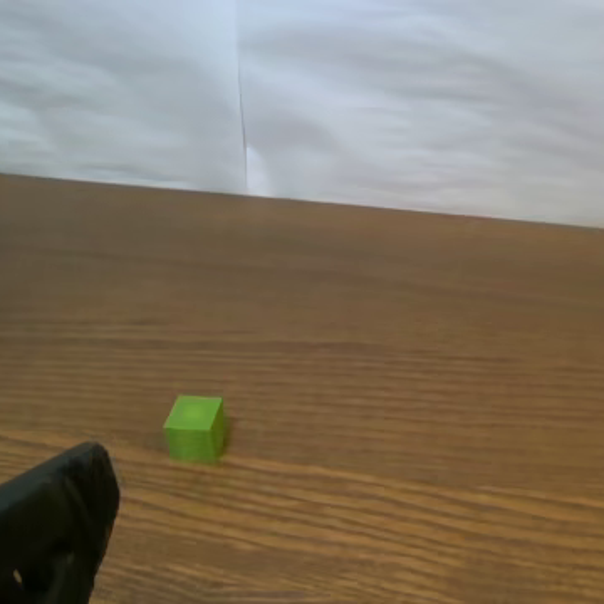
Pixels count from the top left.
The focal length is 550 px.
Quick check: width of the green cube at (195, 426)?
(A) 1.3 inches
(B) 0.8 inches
(A)
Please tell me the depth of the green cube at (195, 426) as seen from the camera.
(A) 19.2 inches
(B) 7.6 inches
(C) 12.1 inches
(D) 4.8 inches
(C)
